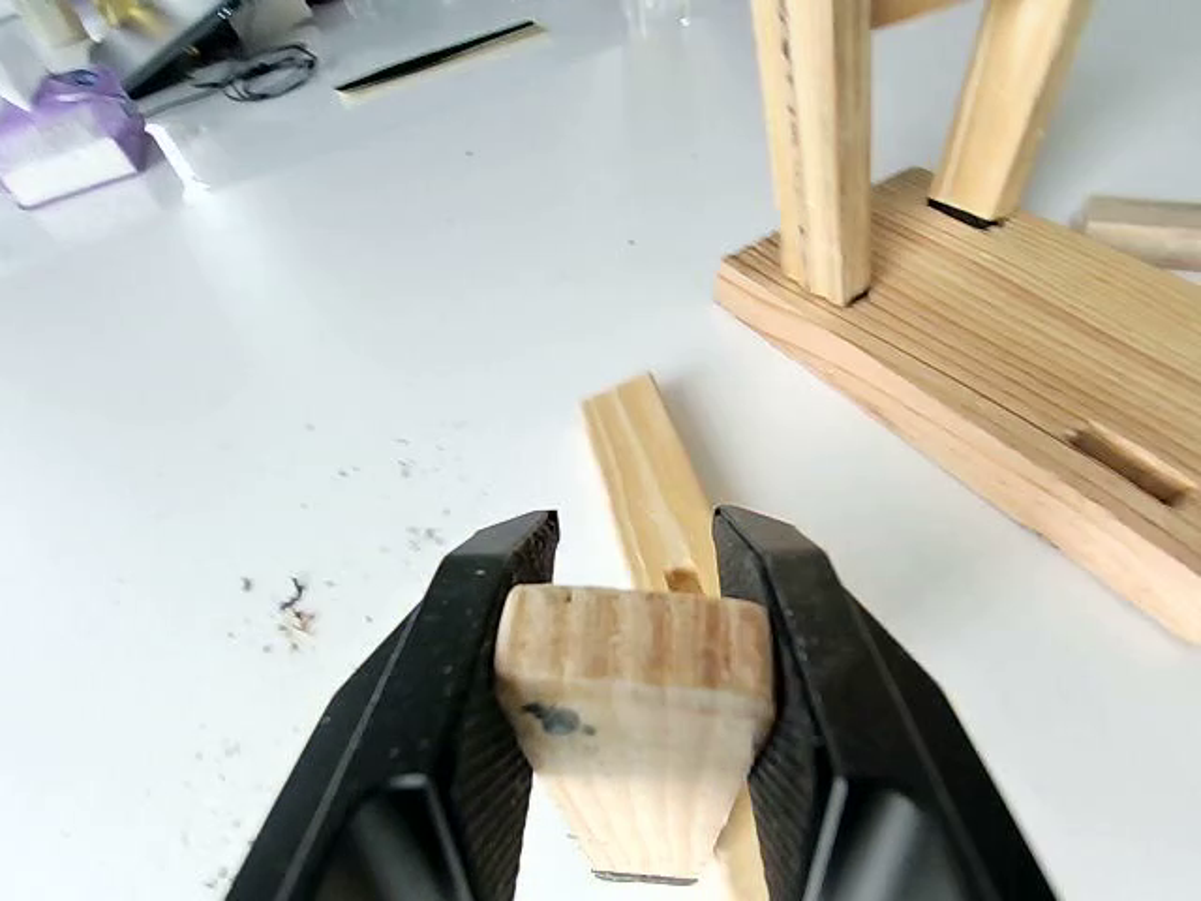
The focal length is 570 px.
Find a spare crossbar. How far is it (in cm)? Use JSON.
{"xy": [633, 704], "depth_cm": 6.4}
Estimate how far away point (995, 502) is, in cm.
20.5
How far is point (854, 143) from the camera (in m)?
0.197
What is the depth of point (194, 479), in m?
0.258
